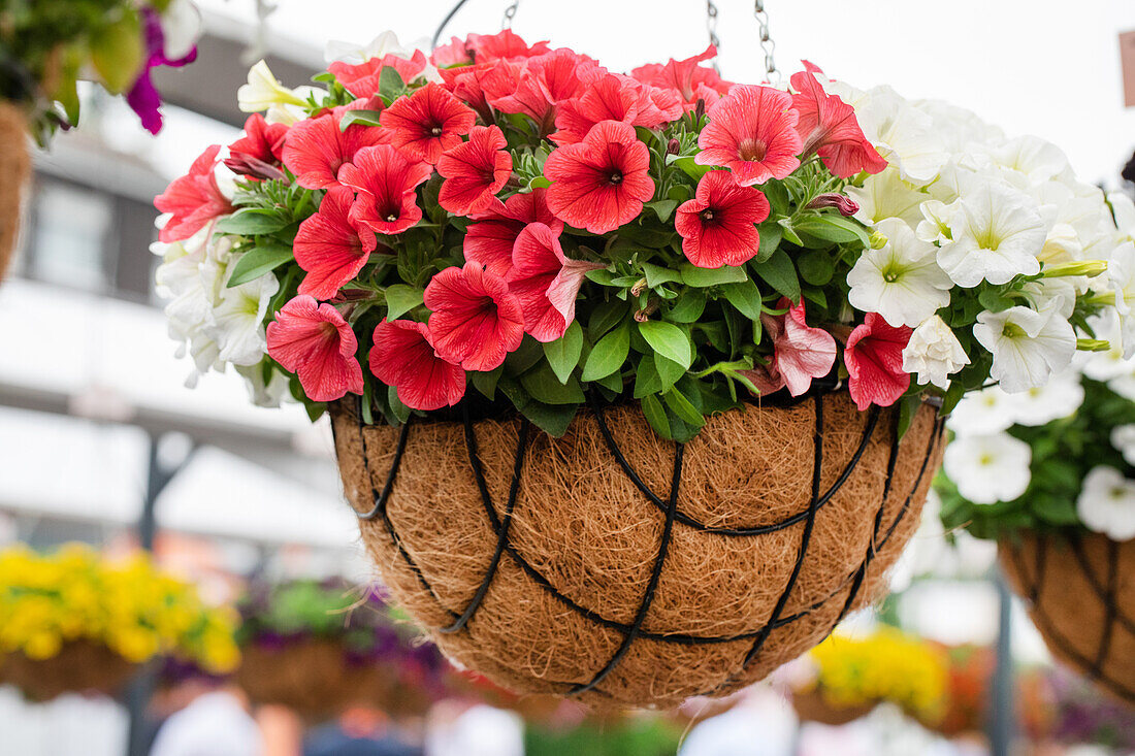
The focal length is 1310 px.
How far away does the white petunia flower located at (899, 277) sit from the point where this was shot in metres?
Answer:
0.763 m
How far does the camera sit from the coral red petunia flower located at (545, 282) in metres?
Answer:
0.717 m
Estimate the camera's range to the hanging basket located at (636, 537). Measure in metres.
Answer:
0.763 m
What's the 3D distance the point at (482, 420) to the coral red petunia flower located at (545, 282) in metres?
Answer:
0.106 m
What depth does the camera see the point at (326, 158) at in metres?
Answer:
0.771 m
